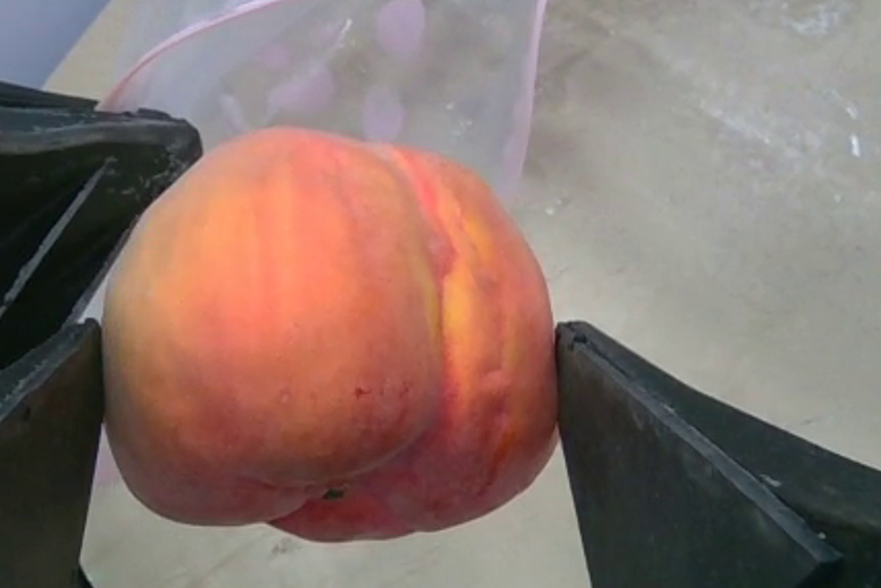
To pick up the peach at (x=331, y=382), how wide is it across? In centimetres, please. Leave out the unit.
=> 7
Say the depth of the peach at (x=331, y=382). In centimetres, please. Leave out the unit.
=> 12
